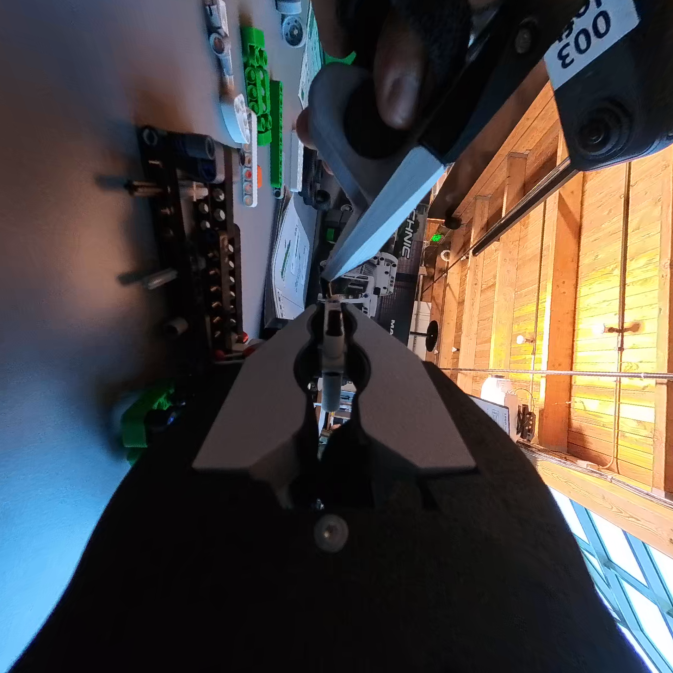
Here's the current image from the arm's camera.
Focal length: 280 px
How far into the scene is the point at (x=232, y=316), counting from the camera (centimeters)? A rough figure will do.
around 16cm

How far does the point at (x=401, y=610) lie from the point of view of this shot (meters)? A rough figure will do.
around 0.04m

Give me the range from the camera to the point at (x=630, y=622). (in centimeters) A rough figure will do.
around 392cm

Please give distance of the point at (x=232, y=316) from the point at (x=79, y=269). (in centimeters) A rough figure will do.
around 7cm

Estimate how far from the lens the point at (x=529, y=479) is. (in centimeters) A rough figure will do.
around 6cm

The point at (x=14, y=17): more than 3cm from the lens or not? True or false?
true

